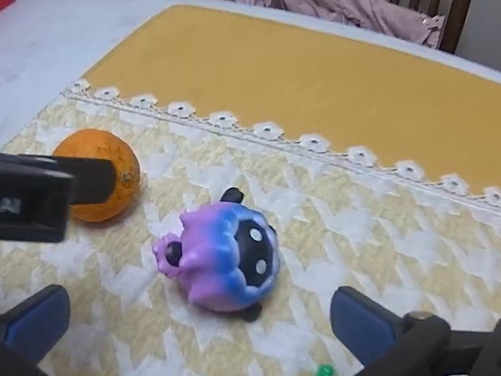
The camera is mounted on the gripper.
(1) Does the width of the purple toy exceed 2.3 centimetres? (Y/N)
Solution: Y
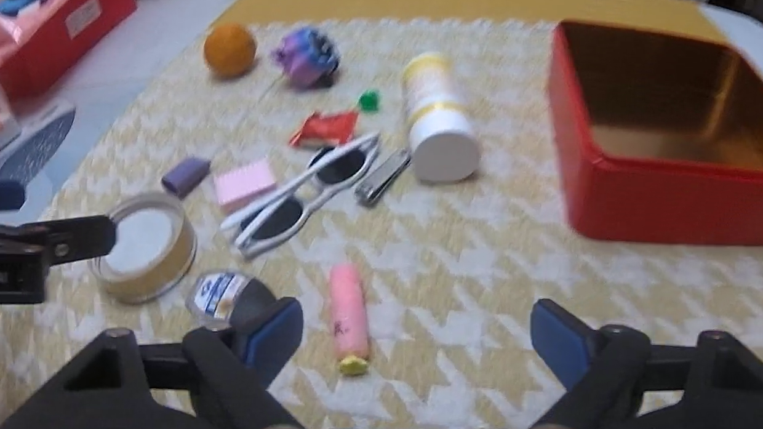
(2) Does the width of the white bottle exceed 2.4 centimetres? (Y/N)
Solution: Y
